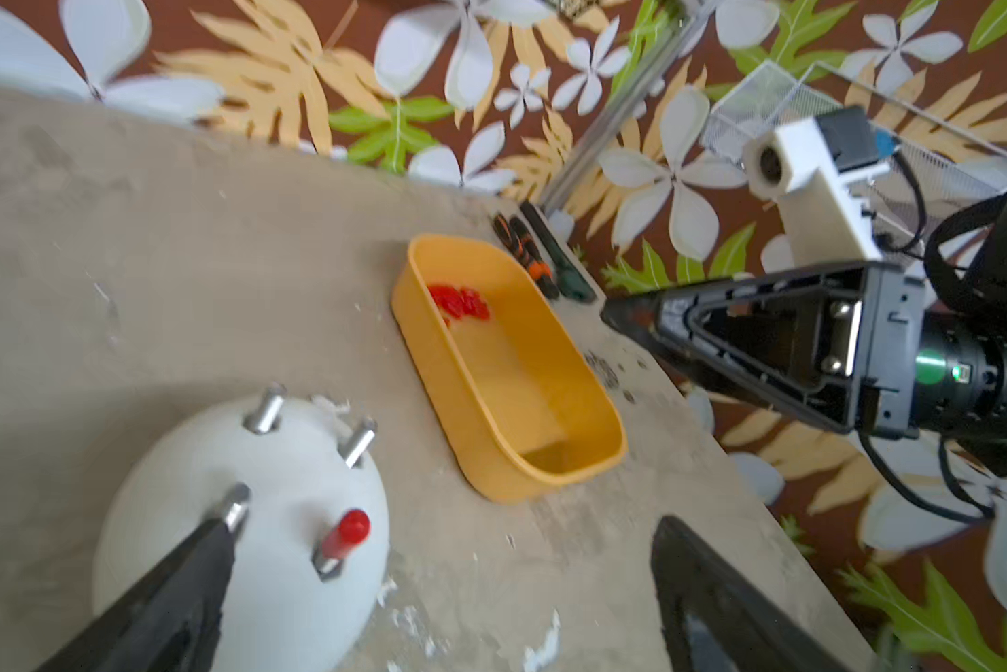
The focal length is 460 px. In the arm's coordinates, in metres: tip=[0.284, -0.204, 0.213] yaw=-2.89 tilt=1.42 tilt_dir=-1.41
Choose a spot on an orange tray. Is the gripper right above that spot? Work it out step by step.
Orange tray: pixel (541, 483)
Spot straight below the gripper: below the image
Error right in the image: about 0.159 m
Error up in the image: about 0.135 m
Image right, in the arm's axes = (cos(yaw), sin(yaw)) = (cos(-2.89), sin(-2.89)) = (-0.969, -0.249)
Image up, in the arm's axes = (-sin(yaw), cos(yaw)) = (0.249, -0.969)
Move = error right * image right + error up * image up = 0.159 * (-0.969, -0.249) + 0.135 * (0.249, -0.969) = (-0.120, -0.170) m
Goal = tip + move = (0.284, -0.204) + (-0.120, -0.170) = (0.164, -0.374) m
Length of the move = sqrt((-0.120)^2 + (-0.170)^2) = 0.208 m
Lined up (within 0.02 m)? 0.208 >= 0.02, so no
